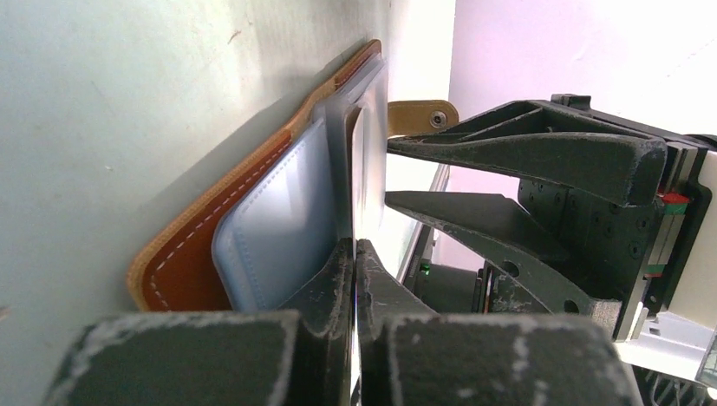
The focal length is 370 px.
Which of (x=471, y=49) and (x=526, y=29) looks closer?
(x=526, y=29)

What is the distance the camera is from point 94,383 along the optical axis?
3.0 cm

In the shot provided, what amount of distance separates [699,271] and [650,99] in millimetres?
505

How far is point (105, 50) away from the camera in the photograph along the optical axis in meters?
0.060

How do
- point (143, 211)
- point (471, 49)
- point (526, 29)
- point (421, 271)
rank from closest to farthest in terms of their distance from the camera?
point (143, 211) → point (421, 271) → point (526, 29) → point (471, 49)

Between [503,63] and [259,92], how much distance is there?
0.533 m

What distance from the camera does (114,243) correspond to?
0.220 feet

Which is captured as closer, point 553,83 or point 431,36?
point 431,36

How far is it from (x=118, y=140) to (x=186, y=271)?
28 millimetres

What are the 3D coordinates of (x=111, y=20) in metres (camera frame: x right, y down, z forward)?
(-0.041, -0.030, 0.061)

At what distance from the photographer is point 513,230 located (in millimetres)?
179

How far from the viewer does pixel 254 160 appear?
9.2 cm

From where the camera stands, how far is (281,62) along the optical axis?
0.110 m

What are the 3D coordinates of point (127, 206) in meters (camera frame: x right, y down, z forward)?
(-0.043, 0.001, 0.068)

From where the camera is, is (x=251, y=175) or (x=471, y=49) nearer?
(x=251, y=175)

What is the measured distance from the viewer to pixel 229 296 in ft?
0.278

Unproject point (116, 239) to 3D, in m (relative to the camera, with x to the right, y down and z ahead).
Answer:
(-0.044, 0.007, 0.067)

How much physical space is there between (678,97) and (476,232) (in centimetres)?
51.6

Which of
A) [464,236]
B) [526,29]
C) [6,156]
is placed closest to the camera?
[6,156]

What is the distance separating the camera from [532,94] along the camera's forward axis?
555 mm

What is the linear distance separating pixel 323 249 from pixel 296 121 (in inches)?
1.81

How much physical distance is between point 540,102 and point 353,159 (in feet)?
0.378

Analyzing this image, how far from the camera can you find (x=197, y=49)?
0.259 feet
